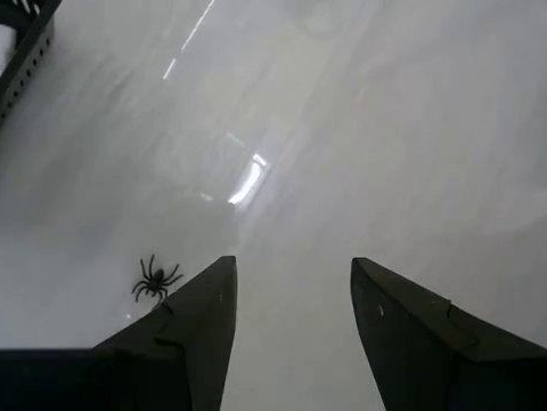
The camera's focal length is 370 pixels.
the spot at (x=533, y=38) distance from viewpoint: 0.328 m.
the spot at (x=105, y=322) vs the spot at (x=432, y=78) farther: The spot at (x=432, y=78).
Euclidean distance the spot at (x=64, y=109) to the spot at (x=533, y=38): 0.381 m.
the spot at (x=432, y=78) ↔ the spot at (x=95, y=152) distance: 0.259 m.
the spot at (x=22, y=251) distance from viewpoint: 0.217 m.
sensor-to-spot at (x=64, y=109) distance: 0.221 m.
